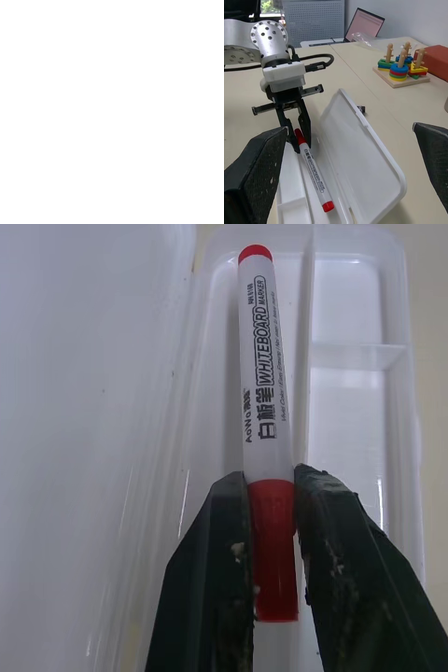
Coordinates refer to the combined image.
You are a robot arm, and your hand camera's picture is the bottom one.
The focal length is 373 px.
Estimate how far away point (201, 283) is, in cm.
16.7
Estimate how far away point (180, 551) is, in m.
0.070
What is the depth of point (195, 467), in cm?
14.1
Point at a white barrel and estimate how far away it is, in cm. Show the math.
Pixel: (262, 383)
Endpoints: (242, 435), (289, 432)
Apparent size = √((289 - 242)² + (435 - 432)²) = 47 px
Physical size ≈ 1.3 cm
Depth = focal length · physical size / apparent size = 373 · 1.3 / 47 = 10.3 cm
